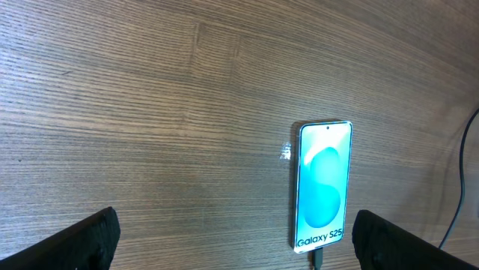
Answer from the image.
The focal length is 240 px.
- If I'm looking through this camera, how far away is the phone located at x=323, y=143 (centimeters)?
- 25.7 cm.
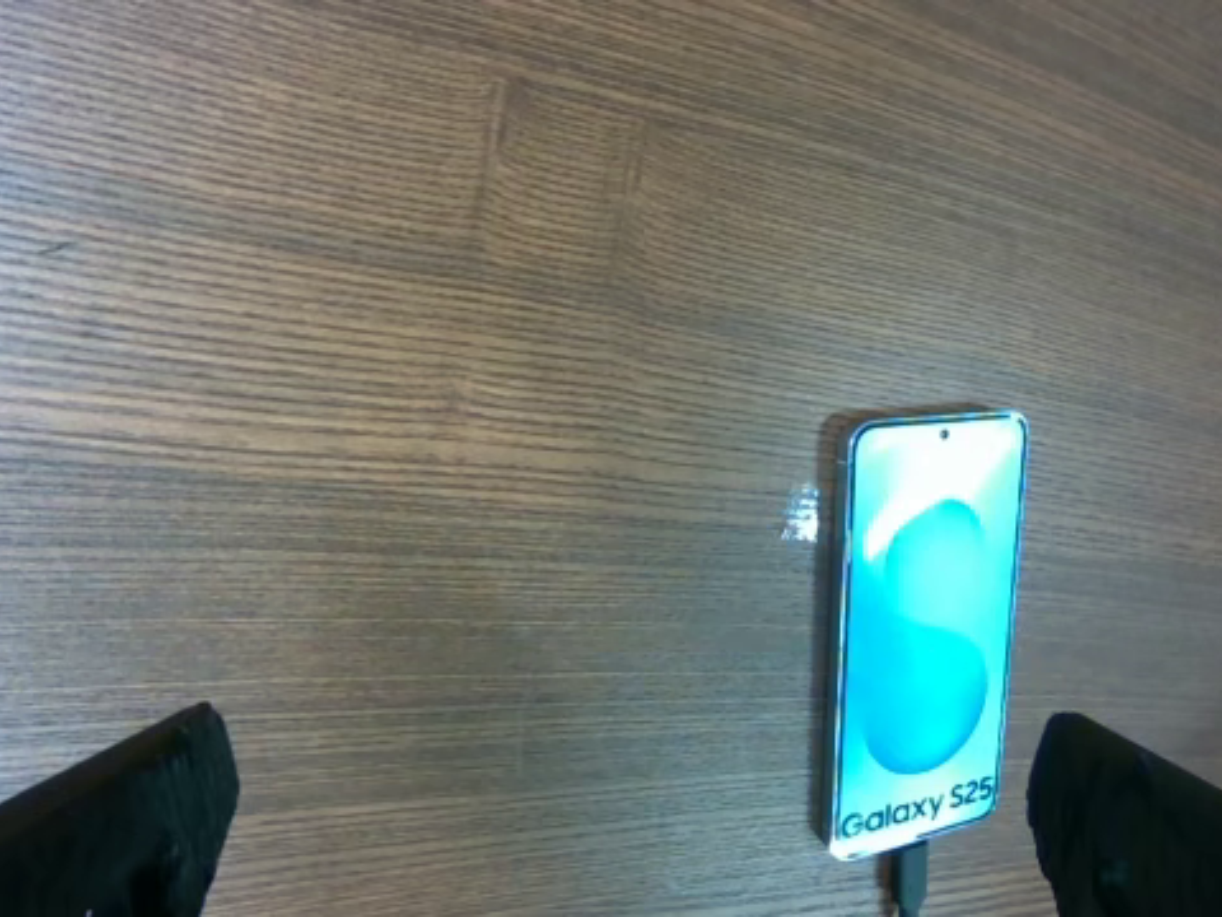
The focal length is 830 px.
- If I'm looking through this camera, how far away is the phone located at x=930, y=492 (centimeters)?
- 25.8 cm.
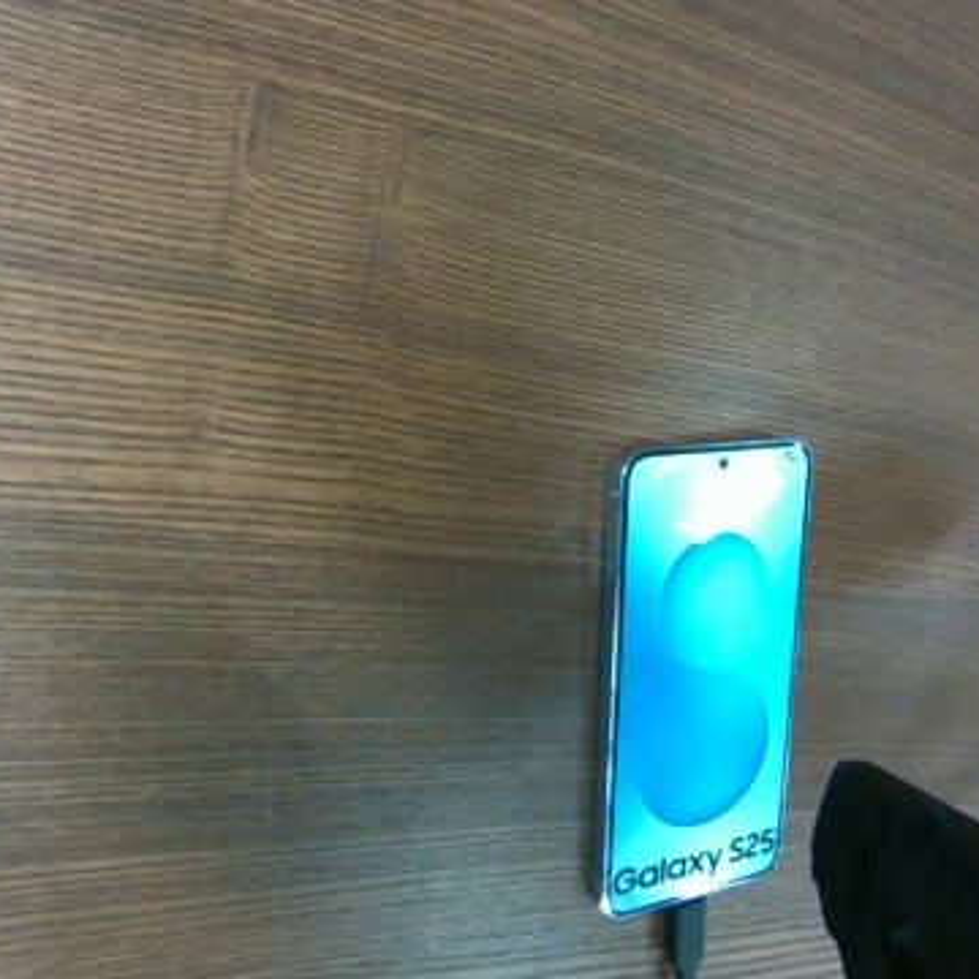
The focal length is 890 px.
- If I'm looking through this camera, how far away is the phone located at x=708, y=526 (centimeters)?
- 25.8 cm.
